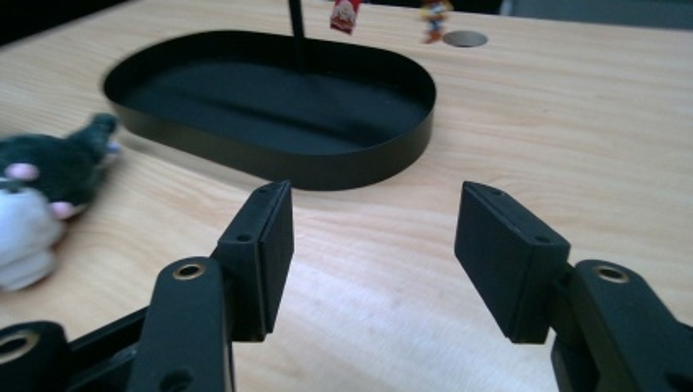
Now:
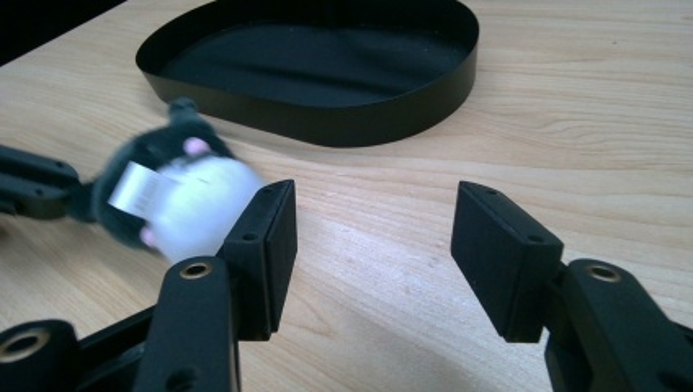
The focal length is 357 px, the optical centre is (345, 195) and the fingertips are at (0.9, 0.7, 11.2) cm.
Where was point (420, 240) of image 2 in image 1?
[383, 284]
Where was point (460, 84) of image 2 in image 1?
[419, 138]
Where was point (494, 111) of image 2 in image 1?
[448, 165]
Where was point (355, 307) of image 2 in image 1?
[323, 348]
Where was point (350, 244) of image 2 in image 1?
[318, 285]
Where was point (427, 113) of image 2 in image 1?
[391, 163]
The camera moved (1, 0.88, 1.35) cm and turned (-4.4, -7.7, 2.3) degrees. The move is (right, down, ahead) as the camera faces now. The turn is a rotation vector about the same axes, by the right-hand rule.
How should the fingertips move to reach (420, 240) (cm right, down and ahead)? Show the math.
Same point in image 1: (383, 284)
Lens distortion: small
Corrected for the turn = (383, 284) rotated by (4.4, 7.7, -2.3) degrees = (435, 255)
Shift in x = 435 − 420 = 15 px
Pixels from centre = 435 − 345 = 90 px
Depth = (focal length × move right − pixels from centre × move ahead) ÷ shift = (357 × 1 − 90 × 1.35) ÷ 15 = (357 − 121.5) ÷ 15 = 235.5 ÷ 15 = 15.7 cm
Right of the camera = (x − centre x) × depth ÷ focal length = (420 − 345) × 15.7 ÷ 357 = 3.3 cm
Down from the camera = (y − centre y) × depth ÷ focal length = (240 − 195) × 15.7 ÷ 357 = 2.0 cm
From the fingertips = (right, down, depth) − fingertips = (3.3, 2.0, 15.7) − (0.9, 0.7, 11.2) = (2.4, 1.3, 4.5) cm
Between the fingers? no
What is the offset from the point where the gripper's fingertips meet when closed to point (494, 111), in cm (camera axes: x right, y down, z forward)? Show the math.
Same point in image 1: (448, 165)
Lens distortion: small
Corrected for the turn = (448, 165) rotated by (4.4, 7.7, -2.3) degrees = (502, 130)
Shift in y = 130 − 111 = 19 px
Pixels from centre = 130 − 195 = -65 px
Depth = (focal length × move down − pixels from centre × move ahead) ÷ shift = (357 × 0.88 − (-65) × 1.35) ÷ 19 = (314.16 − (-87.75)) ÷ 19 = 401.91 ÷ 19 = 21.2 cm
Right of the camera = (x − centre x) × depth ÷ focal length = (494 − 345) × 21.2 ÷ 357 = 8.8 cm
Down from the camera = (y − centre y) × depth ÷ focal length = (111 − 195) × 21.2 ÷ 357 = -5.0 cm
From the fingertips = (right, down, depth) − fingertips = (8.8, -5.0, 21.2) − (0.9, 0.7, 11.2) = (7.9, -5.7, 10.0) cm
Between the fingers? no
